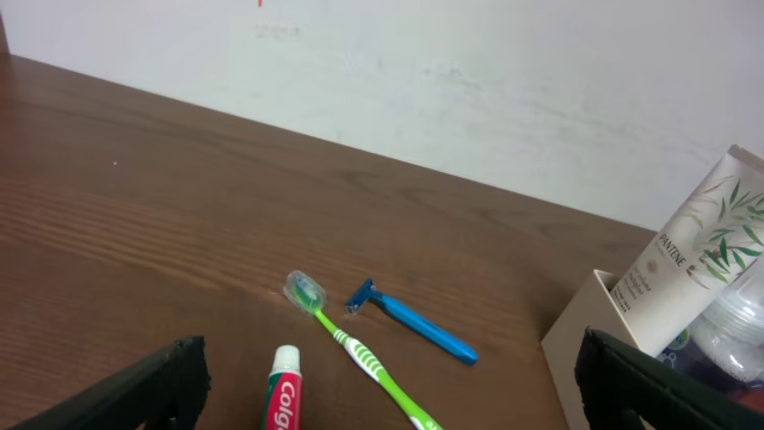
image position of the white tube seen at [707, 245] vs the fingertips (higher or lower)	Higher
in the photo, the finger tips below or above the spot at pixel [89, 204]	Below
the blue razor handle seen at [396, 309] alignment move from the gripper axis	1 centimetre to the right and 14 centimetres down
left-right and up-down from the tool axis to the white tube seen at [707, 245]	20 centimetres to the right and 5 centimetres down
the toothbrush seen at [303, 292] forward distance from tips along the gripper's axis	18 centimetres
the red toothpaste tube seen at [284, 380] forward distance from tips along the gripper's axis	10 centimetres
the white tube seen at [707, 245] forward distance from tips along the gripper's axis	14 centimetres
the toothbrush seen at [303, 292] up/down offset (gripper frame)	12 centimetres down
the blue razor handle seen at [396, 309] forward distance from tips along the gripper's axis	19 centimetres
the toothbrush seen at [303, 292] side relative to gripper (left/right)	Left
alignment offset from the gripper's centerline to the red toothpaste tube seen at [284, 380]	6 centimetres to the left and 12 centimetres down
